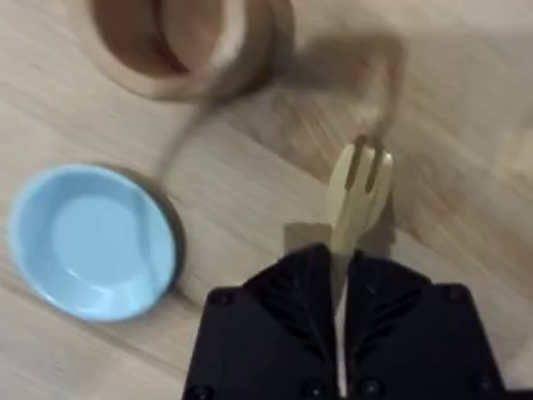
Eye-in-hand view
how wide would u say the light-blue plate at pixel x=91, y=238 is 80 millimetres
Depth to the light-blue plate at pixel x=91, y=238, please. 227 millimetres
